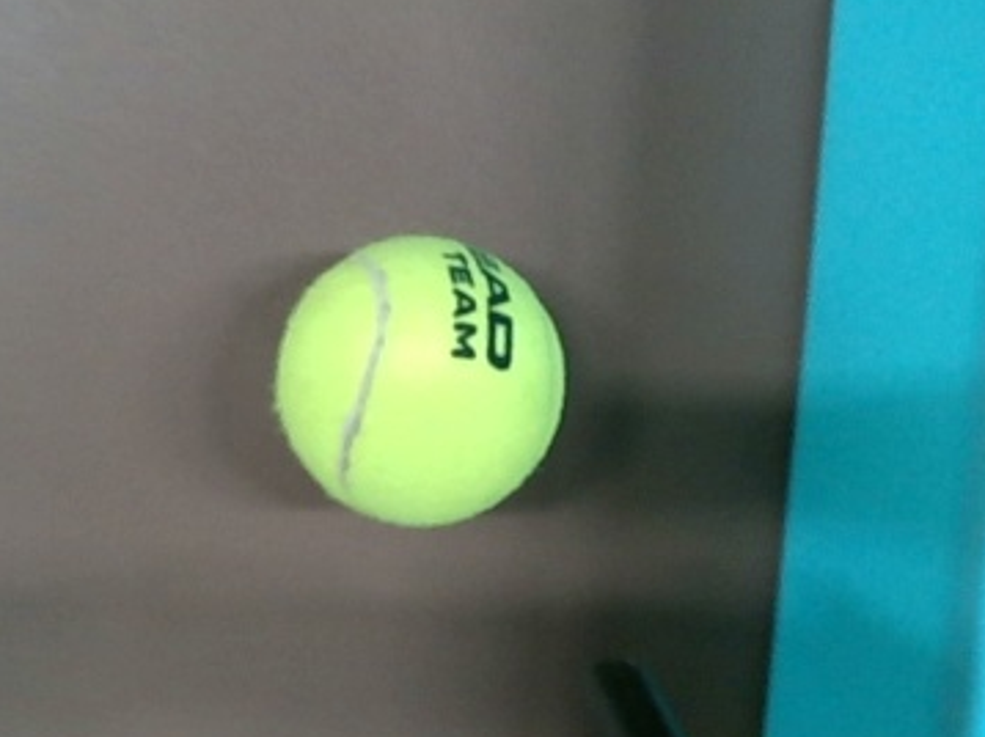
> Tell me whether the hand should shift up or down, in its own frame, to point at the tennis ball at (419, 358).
up
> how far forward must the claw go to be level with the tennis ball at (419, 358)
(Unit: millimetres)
roughly 70 mm
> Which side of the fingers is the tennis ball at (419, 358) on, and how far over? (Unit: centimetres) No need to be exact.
right 3 cm
